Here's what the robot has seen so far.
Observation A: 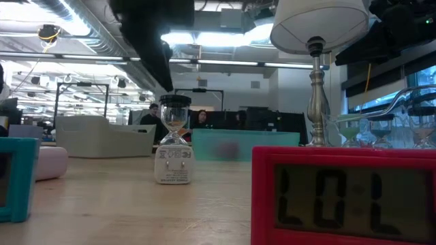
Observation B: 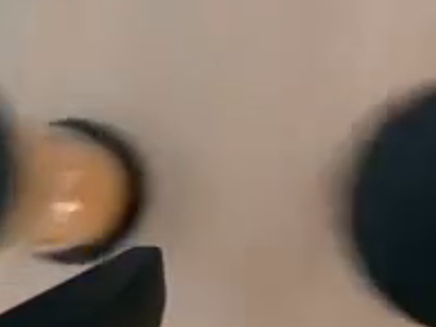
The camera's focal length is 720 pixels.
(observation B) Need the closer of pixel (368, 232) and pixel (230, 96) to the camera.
Pixel (368, 232).
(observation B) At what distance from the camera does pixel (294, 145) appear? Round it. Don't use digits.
Twenty-three centimetres.
